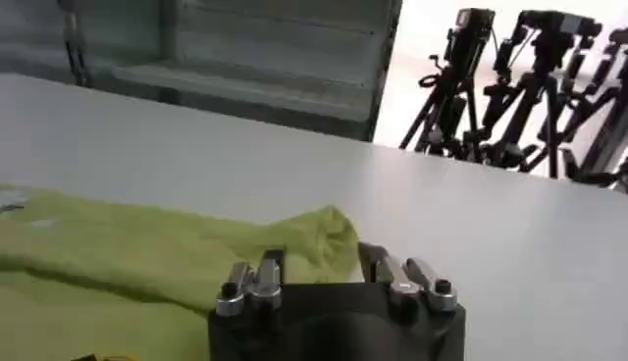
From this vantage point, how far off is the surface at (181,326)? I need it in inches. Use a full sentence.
In camera coordinates, the surface at (181,326) has a depth of 8.3 in.
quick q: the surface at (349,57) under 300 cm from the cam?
Yes
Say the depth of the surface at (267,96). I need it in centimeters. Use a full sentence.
The surface at (267,96) appears at a camera distance of 106.4 cm.
